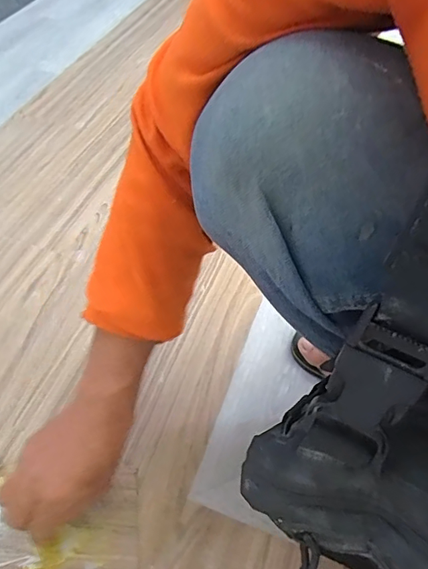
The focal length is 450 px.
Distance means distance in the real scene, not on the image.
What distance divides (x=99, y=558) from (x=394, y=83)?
0.443 meters

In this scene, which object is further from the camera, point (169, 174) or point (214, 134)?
point (169, 174)

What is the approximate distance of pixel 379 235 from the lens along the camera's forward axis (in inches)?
8.82

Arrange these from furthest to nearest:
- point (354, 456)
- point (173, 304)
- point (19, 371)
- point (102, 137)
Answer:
point (102, 137), point (19, 371), point (173, 304), point (354, 456)

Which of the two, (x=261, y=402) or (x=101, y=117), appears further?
(x=101, y=117)

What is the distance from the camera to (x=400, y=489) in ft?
0.632

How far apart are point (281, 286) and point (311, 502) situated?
0.365ft

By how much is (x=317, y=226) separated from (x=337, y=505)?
0.131 meters

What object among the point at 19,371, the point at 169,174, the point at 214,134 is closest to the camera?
the point at 214,134

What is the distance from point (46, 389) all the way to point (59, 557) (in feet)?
0.636

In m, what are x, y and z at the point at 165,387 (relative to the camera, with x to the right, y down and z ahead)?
(-0.061, 0.128, 0.540)

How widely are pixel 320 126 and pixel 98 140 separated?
78.7 centimetres

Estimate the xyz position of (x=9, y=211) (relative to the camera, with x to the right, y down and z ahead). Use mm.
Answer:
(-347, -121, 739)

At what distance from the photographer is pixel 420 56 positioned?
211 millimetres

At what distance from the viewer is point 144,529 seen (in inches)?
16.84

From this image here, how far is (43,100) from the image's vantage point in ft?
3.232

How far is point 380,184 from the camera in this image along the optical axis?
219 millimetres

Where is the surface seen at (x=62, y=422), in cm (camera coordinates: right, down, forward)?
(-13.1, 12.1, 36.8)

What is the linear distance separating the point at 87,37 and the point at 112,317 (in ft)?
3.624

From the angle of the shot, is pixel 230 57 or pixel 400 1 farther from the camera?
pixel 230 57

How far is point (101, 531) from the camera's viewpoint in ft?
1.377

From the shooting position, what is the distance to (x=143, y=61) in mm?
1159

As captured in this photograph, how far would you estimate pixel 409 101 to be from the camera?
0.731 ft
